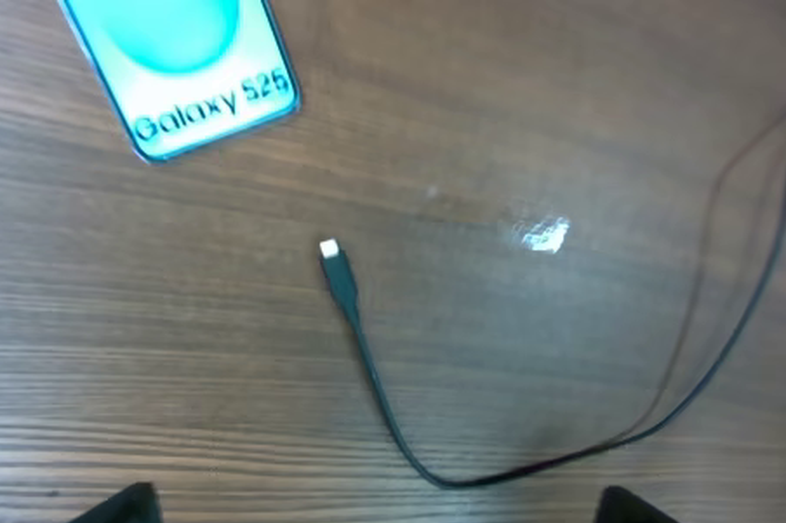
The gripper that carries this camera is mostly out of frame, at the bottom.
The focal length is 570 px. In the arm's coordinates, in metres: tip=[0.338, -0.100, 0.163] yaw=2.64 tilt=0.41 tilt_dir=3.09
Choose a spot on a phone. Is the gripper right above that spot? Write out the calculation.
Phone: pixel (186, 54)
Going straight down, the gripper lands at: (241, 284)
Error right in the picture ≈ -0.017 m
Error up in the picture ≈ 0.095 m
Picture right, in the arm's axes = (cos(yaw), sin(yaw)) = (cos(2.64), sin(2.64)) = (-0.877, 0.481)
Picture up, in the arm's axes = (-sin(yaw), cos(yaw)) = (-0.481, -0.877)
Move = error right · picture right + error up · picture up = -0.017 · (-0.877, 0.481) + 0.095 · (-0.481, -0.877) = (-0.031, -0.091) m
Goal = tip + move = (0.338, -0.100) + (-0.031, -0.091) = (0.307, -0.191) m
Length of the move = √((-0.031)² + (-0.091)²) = 0.096 m
Lined up (within 0.02 m)? 0.096 ≥ 0.02, so no
